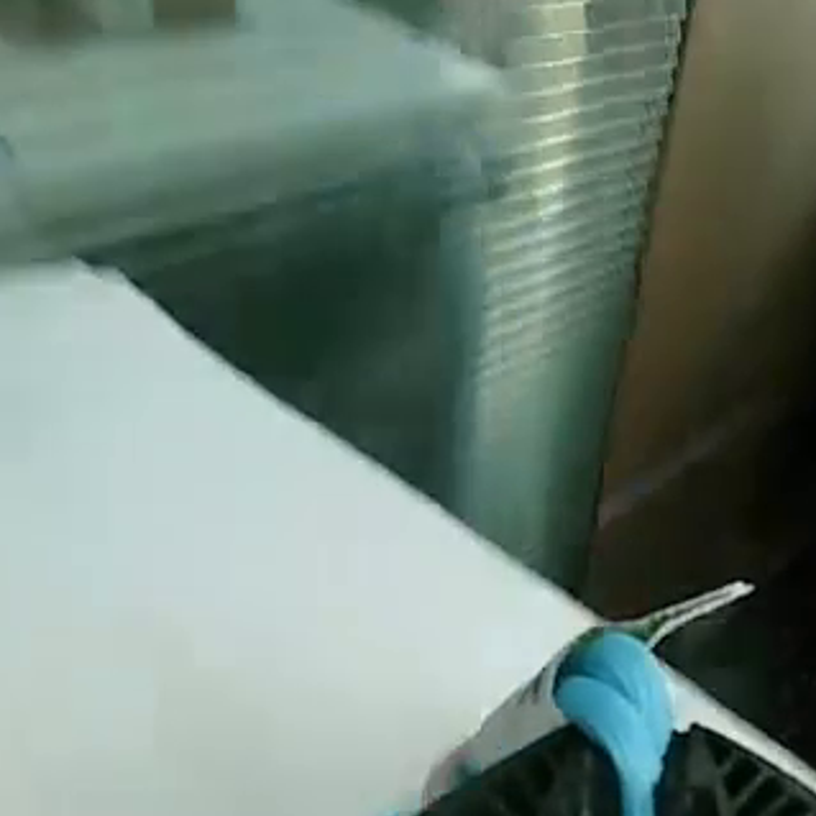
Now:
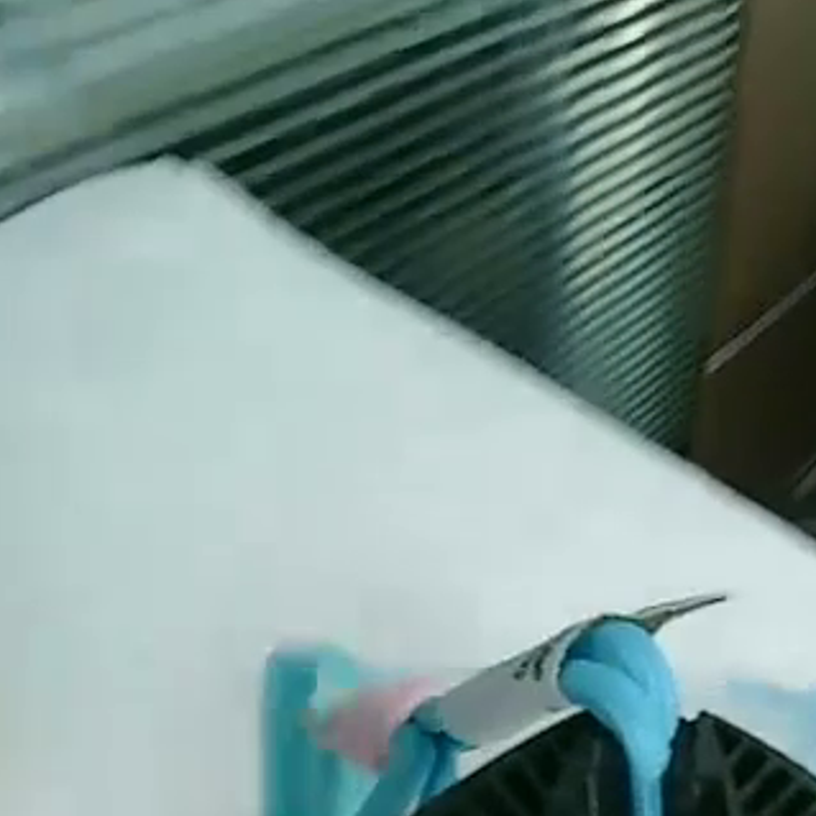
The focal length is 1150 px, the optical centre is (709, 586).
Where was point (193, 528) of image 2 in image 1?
[71, 616]
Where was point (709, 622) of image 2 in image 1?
hidden
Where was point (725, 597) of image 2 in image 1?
hidden
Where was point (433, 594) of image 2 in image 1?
[314, 699]
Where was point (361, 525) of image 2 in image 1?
[247, 627]
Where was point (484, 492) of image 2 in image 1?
[375, 605]
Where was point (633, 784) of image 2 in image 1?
moved
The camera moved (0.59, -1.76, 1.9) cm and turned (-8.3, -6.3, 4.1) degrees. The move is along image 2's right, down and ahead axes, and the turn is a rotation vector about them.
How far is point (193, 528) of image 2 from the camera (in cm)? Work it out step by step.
Same point in image 1: (71, 616)
Lens distortion: small
With the camera's turn undone = (71, 616) rotated by (8.3, 6.3, -4.1) degrees = (223, 491)
Shift in y = 491 - 528 = -37 px
Pixels from centre = 491 - 586 = -95 px
Depth = (focal length × move down - pixels from centre × move ahead) / shift = (1150 × (-1.76) - (-95) × 1.9) / (-37) = (-2024 - (-180.5)) / (-37) = -1843.5 / (-37) = 49.8 cm
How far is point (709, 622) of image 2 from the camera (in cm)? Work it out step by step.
Same point in image 1: hidden, so can't triangulate
Estimated depth ≈ 50.0 cm
